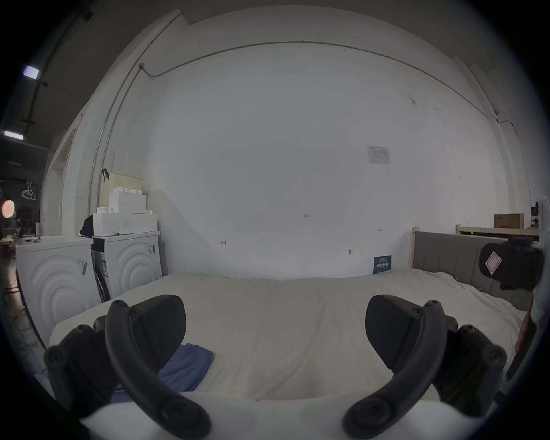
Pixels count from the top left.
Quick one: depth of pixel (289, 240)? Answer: ~120.1 centimeters.
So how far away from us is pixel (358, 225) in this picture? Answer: ~115.5 centimeters.
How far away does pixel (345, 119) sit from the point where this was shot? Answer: ~116.1 centimeters.
